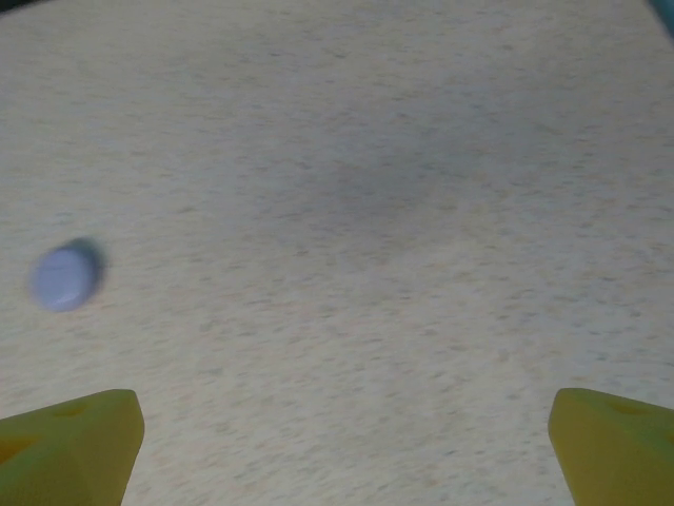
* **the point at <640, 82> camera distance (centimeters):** 30.3
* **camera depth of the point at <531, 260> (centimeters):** 27.6
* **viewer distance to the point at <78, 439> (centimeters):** 7.3
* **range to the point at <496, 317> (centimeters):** 26.9
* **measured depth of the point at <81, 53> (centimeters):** 39.3
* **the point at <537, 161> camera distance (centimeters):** 29.6
